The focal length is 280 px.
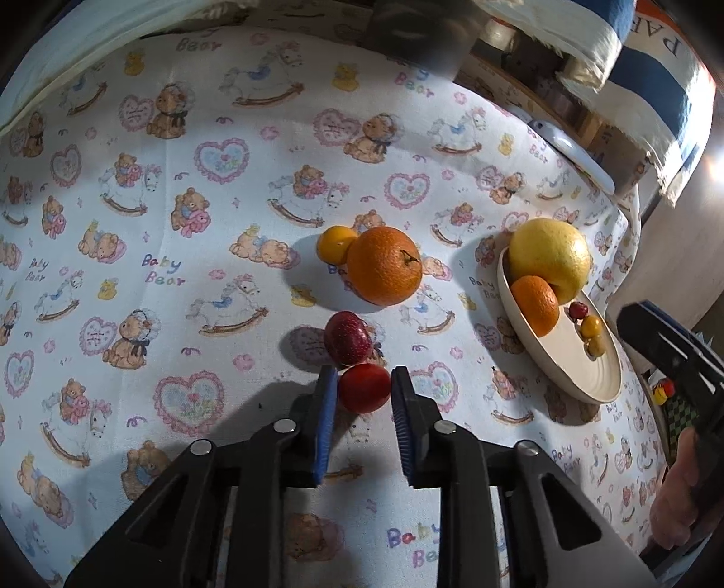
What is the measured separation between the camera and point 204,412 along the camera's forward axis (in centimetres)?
10.5

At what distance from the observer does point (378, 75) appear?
12.3cm

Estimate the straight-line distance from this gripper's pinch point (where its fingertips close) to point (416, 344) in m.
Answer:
0.054

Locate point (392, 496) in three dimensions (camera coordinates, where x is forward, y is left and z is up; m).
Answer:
(0.105, -0.015, -0.090)

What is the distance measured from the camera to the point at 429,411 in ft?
0.287

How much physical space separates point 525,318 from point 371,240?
13.1 centimetres

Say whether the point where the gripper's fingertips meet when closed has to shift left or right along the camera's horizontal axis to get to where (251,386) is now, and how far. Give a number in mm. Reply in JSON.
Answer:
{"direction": "left", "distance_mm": 52}

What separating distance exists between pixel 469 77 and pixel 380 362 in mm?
306

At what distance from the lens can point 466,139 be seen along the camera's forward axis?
0.537 feet

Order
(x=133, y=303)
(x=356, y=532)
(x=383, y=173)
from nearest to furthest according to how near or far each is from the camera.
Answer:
(x=356, y=532) < (x=133, y=303) < (x=383, y=173)

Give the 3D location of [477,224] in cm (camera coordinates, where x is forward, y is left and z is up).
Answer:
(23.5, -10.8, 7.2)

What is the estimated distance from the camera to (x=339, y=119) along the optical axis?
141 millimetres

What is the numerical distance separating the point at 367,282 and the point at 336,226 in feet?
0.172

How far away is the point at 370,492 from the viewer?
0.105 meters

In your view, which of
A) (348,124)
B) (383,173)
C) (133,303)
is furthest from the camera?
(383,173)

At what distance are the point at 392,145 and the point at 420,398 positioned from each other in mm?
154

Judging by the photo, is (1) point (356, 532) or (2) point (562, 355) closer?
(1) point (356, 532)

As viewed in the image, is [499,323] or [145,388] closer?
[145,388]

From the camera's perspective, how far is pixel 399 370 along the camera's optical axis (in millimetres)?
115

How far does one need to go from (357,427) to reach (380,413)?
0.015m

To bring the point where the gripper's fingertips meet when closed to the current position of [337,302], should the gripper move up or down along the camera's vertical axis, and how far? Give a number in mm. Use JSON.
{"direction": "up", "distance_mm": 35}

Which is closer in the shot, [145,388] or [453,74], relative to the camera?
[145,388]

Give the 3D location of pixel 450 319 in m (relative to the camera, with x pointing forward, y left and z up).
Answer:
(0.197, -0.066, -0.013)

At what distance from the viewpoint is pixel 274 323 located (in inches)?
5.89

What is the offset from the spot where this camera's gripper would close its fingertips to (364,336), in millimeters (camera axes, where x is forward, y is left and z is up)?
(5, -2, 18)

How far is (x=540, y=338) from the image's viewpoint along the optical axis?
21.0 cm

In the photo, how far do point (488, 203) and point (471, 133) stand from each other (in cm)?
7.3
